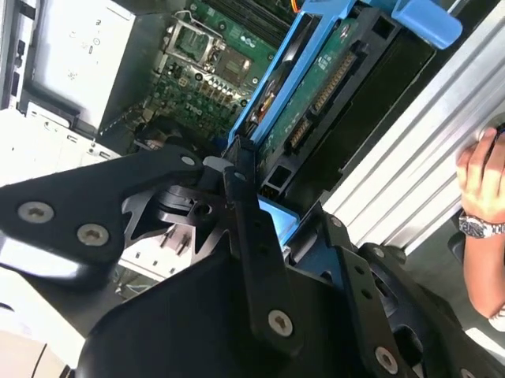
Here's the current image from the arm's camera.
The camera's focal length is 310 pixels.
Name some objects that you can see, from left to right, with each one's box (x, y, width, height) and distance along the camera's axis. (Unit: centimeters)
- green circuit board: [148, 1, 128, 138], 46.2 cm
- green circuit board: [257, 19, 100, 150], 11.6 cm
- aluminum profile rail: [324, 2, 181, 252], 53.0 cm
- silver wristwatch: [459, 212, 46, 27], 52.2 cm

